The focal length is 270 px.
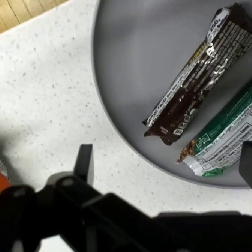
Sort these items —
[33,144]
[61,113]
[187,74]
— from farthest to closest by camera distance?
[33,144]
[61,113]
[187,74]

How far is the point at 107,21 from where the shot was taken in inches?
8.57

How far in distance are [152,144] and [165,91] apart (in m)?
0.055

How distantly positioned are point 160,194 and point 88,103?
136 mm

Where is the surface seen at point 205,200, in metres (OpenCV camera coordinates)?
(0.090, 0.084, 0.315)

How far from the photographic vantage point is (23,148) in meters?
0.298

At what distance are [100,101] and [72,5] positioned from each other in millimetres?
83

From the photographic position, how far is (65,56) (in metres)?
0.245

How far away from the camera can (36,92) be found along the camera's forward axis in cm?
26.5

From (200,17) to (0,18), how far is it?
109.0cm

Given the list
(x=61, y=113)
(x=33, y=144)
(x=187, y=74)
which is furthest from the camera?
(x=33, y=144)

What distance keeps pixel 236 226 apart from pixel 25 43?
224 mm

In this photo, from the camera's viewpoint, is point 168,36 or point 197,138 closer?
point 168,36

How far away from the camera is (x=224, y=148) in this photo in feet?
0.807

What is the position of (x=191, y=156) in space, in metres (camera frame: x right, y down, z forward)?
(0.061, 0.029, 0.257)

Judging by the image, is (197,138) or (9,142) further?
(9,142)

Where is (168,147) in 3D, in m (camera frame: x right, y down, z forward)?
(0.042, 0.022, 0.276)

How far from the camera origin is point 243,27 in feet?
0.642

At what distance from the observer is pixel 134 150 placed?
26.6cm

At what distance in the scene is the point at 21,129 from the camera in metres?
0.287

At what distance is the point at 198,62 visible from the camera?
0.209 metres

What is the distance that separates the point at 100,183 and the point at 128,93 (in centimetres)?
11.9
